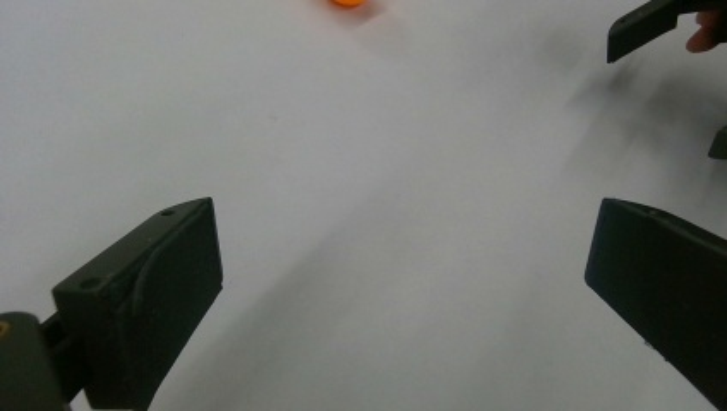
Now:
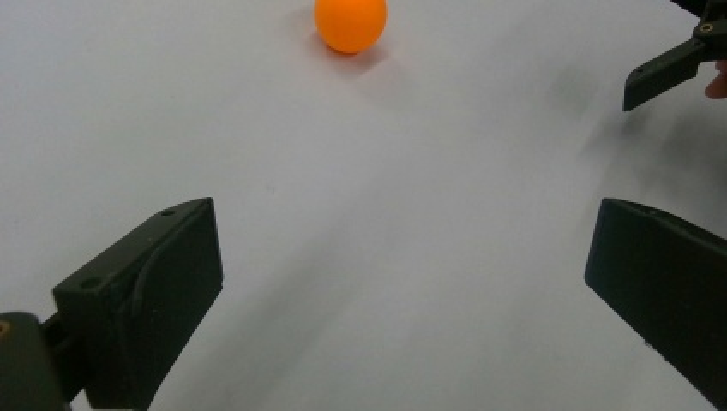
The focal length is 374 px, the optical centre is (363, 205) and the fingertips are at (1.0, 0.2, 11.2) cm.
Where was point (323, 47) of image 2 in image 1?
[325, 1]
